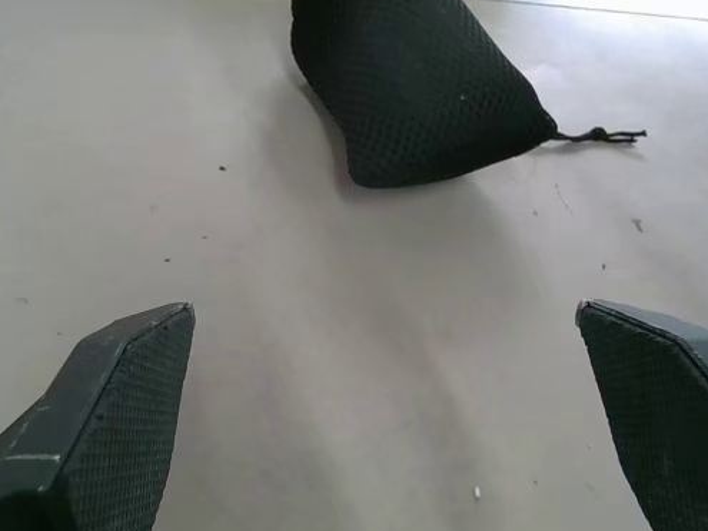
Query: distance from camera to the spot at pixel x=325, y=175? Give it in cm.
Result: 20.3 cm
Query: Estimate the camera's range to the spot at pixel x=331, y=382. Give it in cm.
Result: 14.9 cm
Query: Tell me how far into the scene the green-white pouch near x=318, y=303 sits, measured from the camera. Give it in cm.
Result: not in view
